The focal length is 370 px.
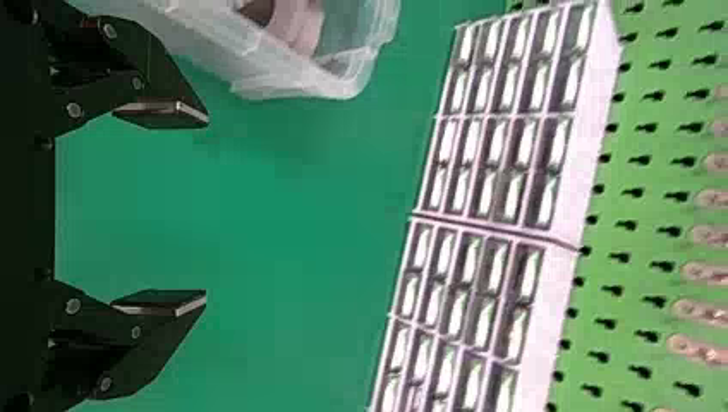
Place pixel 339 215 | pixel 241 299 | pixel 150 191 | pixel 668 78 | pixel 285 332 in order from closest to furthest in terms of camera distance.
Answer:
1. pixel 150 191
2. pixel 241 299
3. pixel 285 332
4. pixel 339 215
5. pixel 668 78

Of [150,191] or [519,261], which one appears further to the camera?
[519,261]

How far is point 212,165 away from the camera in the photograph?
368 millimetres

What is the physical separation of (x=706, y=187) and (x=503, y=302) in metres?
0.32

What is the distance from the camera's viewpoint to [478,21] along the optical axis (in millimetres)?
599

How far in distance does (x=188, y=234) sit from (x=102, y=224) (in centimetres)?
7.1

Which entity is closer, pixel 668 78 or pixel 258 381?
pixel 258 381

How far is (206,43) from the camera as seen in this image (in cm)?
27.6

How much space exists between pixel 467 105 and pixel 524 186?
16.7 centimetres

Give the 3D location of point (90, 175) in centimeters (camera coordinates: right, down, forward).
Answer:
(-22.4, -2.7, 29.9)

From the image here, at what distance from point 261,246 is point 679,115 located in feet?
1.99

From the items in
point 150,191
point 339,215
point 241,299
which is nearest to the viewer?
point 150,191

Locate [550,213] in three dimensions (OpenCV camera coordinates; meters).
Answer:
(0.237, 0.005, 0.474)

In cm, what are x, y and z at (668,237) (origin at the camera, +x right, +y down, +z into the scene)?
(42.4, 4.0, 51.3)

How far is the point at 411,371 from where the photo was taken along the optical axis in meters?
0.56

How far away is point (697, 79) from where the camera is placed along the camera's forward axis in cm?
52.3

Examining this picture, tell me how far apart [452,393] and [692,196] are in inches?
16.88

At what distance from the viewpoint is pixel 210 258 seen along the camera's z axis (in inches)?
14.91

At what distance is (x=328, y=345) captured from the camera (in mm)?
519

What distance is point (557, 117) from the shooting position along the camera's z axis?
0.49 metres

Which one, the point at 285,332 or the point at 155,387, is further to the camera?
the point at 285,332

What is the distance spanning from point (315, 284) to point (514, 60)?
43.1 centimetres

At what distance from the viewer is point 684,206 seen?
50.8 cm
